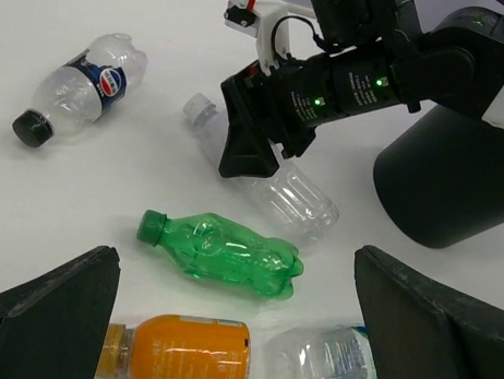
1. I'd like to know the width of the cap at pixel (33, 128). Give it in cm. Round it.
~3 centimetres
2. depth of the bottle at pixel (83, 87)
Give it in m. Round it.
~0.40 metres
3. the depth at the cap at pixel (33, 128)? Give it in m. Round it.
~0.37 metres
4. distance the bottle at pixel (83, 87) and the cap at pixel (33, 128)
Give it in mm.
~61 millimetres
